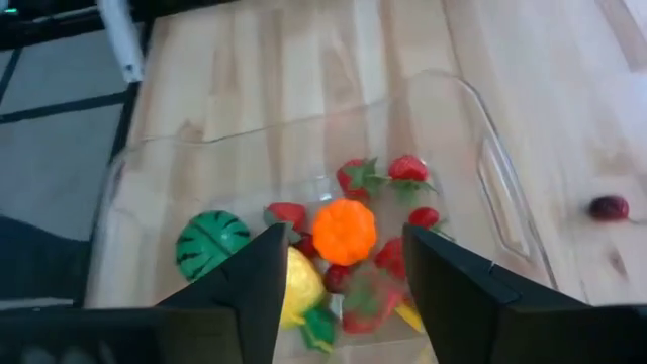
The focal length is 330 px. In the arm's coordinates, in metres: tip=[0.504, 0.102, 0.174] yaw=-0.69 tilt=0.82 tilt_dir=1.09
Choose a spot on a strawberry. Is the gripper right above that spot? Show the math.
Strawberry: pixel (426, 216)
Spot straight below the gripper: (381, 289)
Error right in the image ≈ 0.039 m
Error up in the image ≈ 0.054 m
Image right, in the arm's axes = (cos(yaw), sin(yaw)) = (cos(-0.69), sin(-0.69)) = (0.771, -0.637)
Image up, in the arm's axes = (-sin(yaw), cos(yaw)) = (0.637, 0.771)
Move = error right × image right + error up × image up = 0.039 × (0.771, -0.637) + 0.054 × (0.637, 0.771) = (0.064, 0.017) m
Target = tip + move = (0.504, 0.102) + (0.064, 0.017) = (0.568, 0.119) m
Distance to move = √(0.064² + 0.017²) = 0.066 m
Lined up (within 0.02 m)? 0.066 ≥ 0.02, so no
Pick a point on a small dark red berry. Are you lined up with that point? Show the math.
Small dark red berry: pixel (610, 206)
Spot straight below the gripper: (381, 289)
Error right in the image ≈ 0.168 m
Error up in the image ≈ 0.053 m
Image right, in the arm's axes = (cos(yaw), sin(yaw)) = (cos(-0.69), sin(-0.69)) = (0.771, -0.637)
Image up, in the arm's axes = (-sin(yaw), cos(yaw)) = (0.637, 0.771)
Move = error right × image right + error up × image up = 0.168 × (0.771, -0.637) + 0.053 × (0.637, 0.771) = (0.163, -0.066) m
Target = tip + move = (0.504, 0.102) + (0.163, -0.066) = (0.667, 0.036) m
Distance to move = √(0.163² + (-0.066)²) = 0.176 m
Lined up (within 0.02 m)? 0.176 ≥ 0.02, so no
